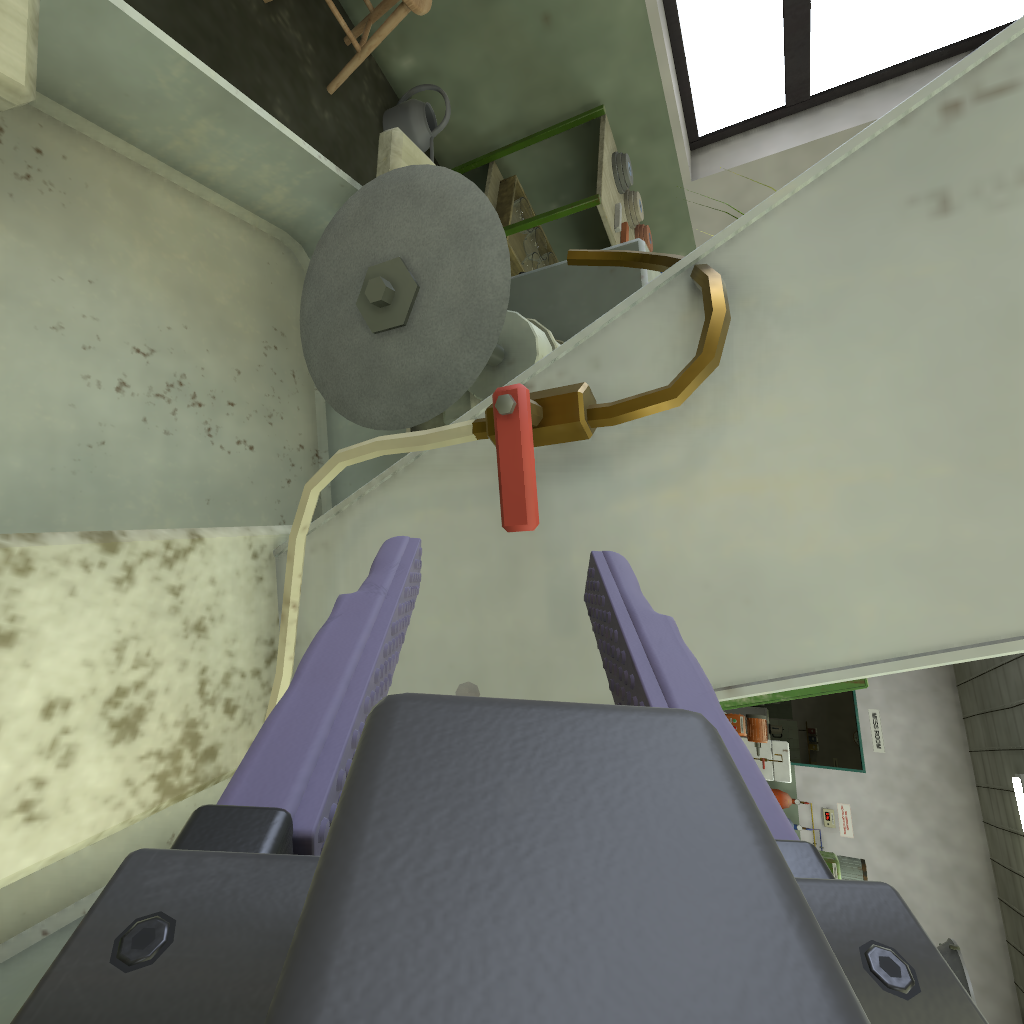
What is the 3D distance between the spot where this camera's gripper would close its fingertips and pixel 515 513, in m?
0.089

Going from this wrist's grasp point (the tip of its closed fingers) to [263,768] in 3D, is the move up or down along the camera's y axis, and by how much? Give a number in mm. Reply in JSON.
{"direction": "down", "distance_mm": 19}

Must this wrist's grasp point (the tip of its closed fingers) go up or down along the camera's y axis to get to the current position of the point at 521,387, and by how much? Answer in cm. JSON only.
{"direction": "up", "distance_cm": 7.6}

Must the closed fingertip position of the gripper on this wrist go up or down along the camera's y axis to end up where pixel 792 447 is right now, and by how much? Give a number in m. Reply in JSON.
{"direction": "up", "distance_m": 0.051}

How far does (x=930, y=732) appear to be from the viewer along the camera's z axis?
6.520m

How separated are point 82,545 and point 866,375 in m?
0.451

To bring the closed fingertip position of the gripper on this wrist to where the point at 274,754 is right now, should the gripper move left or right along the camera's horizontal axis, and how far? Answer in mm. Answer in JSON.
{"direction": "left", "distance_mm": 33}

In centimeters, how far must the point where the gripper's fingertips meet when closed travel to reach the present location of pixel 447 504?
21.7

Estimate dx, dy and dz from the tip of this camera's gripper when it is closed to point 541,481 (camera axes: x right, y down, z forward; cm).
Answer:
(2.1, -3.7, 18.0)

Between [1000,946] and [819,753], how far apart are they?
12.508 feet

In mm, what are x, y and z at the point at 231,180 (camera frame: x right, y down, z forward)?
(-345, -408, 669)

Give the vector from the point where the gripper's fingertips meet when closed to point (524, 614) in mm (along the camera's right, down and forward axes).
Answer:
(10, 49, 186)

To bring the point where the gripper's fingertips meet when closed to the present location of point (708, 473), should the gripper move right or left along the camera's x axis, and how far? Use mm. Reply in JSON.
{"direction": "right", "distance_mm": 112}

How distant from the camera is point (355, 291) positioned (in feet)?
1.672

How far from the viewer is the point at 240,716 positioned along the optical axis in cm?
41.5

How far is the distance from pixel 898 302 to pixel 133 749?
1.659 feet

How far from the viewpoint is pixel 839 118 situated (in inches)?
96.69

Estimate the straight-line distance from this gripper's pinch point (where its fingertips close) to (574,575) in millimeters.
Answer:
177

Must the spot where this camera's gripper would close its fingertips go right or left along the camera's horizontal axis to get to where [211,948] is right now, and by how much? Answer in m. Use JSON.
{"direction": "left", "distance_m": 0.024}

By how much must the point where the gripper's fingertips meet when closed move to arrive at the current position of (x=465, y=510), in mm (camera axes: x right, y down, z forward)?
(-30, -18, 205)
